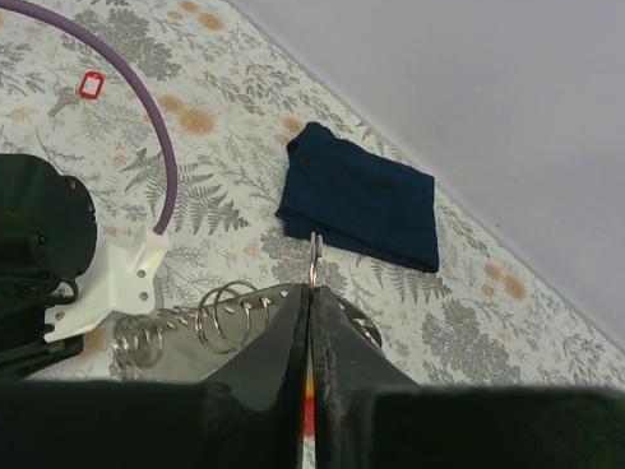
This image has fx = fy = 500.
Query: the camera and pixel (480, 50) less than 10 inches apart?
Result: No
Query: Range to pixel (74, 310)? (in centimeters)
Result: Roughly 33.0 centimeters.
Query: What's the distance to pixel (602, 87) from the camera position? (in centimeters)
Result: I'd say 59.5 centimeters.
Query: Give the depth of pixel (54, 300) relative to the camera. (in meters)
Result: It's 0.327 meters away.
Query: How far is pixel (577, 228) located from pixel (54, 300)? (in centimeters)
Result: 67.2 centimeters
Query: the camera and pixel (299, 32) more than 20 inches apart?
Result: Yes
